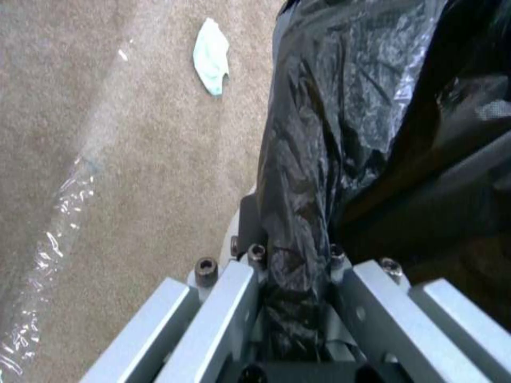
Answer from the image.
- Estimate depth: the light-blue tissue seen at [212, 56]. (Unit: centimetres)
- 51.6 centimetres.
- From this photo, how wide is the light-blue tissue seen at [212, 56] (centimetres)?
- 7.2 centimetres.
